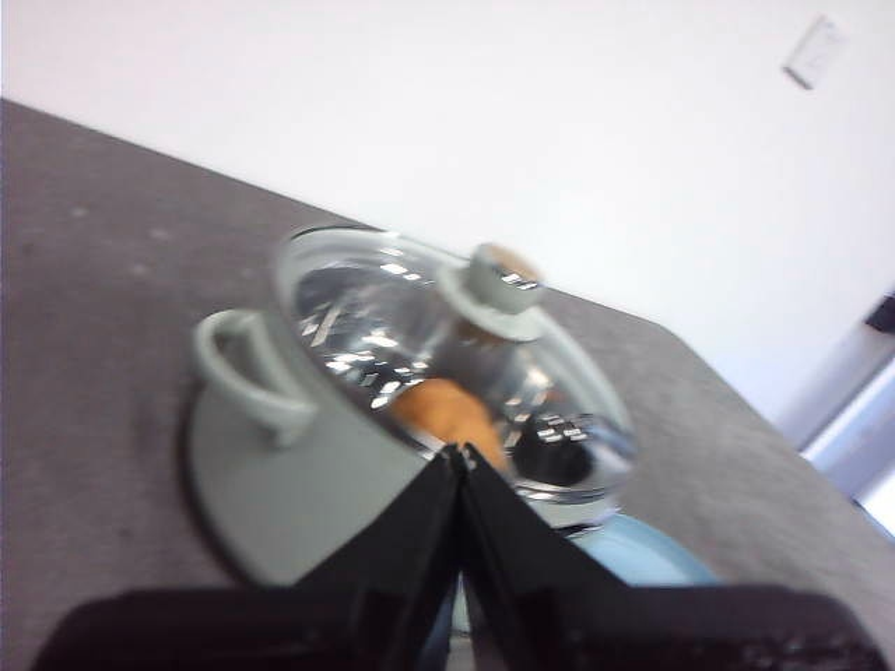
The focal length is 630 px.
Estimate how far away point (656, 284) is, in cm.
120.9
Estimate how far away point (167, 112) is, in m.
0.72
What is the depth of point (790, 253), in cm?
131.2
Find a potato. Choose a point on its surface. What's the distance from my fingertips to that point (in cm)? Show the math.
Where the fingertips would meet: at (457, 464), depth: about 13.3 cm
Potato: at (445, 414), depth: about 36.4 cm
Ahead = object depth - fingertip depth = 36.4 - 13.3 = 23.1 cm
Right of the fingertips: about -0.7 cm
Down from the fingertips: about 1.8 cm
Straight-line distance = sqrt(ahead^2 + right^2 + down^2) = sqrt(23.1^2 + (-0.7)^2 + 1.8^2) = 23.2 cm
